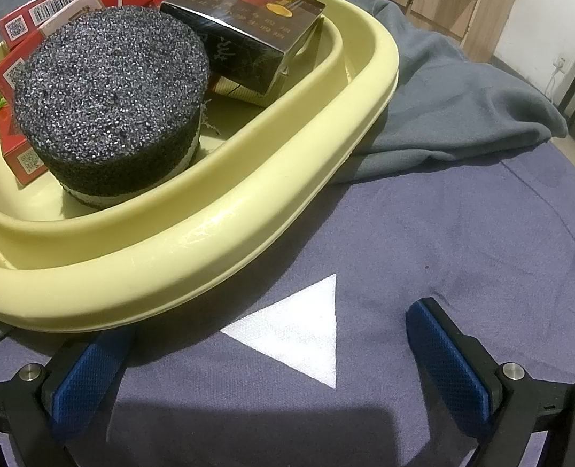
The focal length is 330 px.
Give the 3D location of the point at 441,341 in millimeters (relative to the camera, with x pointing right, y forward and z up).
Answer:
(48, 93, -35)

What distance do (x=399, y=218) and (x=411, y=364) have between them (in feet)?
0.223

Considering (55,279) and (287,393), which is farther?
(287,393)

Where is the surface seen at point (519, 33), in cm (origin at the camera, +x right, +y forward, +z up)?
(134.4, 126.5, 107.7)

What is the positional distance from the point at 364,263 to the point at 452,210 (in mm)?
60

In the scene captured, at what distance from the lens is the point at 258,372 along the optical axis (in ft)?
0.355

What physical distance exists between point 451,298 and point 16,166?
8.12 inches

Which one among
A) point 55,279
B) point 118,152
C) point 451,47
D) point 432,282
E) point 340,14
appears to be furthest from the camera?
point 451,47

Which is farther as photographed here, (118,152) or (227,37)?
(227,37)

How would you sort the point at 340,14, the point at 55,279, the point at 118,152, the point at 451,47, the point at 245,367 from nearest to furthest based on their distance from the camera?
the point at 55,279 → the point at 118,152 → the point at 245,367 → the point at 340,14 → the point at 451,47

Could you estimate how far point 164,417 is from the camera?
0.094m

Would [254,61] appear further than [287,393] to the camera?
Yes

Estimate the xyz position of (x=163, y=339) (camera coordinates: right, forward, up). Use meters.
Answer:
(-0.044, 0.109, -0.039)

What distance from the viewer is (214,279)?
0.267 feet

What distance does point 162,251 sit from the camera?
2.85 inches

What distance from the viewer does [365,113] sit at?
0.109 m

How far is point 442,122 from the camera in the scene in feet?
0.556

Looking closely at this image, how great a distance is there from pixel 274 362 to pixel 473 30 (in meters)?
1.783

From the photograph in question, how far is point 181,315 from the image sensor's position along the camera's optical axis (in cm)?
11.5

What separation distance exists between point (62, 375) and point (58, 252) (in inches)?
1.48

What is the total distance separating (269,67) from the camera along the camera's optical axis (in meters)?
0.126

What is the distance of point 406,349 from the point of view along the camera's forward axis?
0.382ft

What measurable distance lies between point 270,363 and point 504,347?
0.101 metres
